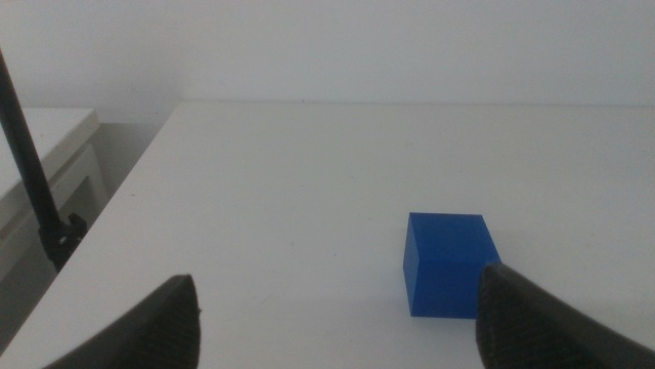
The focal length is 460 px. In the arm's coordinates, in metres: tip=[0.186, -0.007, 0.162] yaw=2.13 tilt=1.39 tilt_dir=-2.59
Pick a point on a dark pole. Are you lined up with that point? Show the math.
Dark pole: pixel (31, 169)
Where the gripper would land if it went straight down: below the image
Error right in the image ≈ -0.259 m
Error up in the image ≈ 0.271 m
Image right, in the arm's axes = (cos(yaw), sin(yaw)) = (cos(2.13), sin(2.13)) = (-0.531, 0.848)
Image up, in the arm's axes = (-sin(yaw), cos(yaw)) = (-0.848, -0.531)
Move = error right · image right + error up · image up = -0.259 · (-0.531, 0.848) + 0.271 · (-0.848, -0.531) = (-0.092, -0.364) m
Target = tip + move = (0.186, -0.007) + (-0.092, -0.364) = (0.094, -0.371) m
Distance to move = √((-0.092)² + (-0.364)²) = 0.375 m
Lined up (within 0.02 m)? 0.375 ≥ 0.02, so no
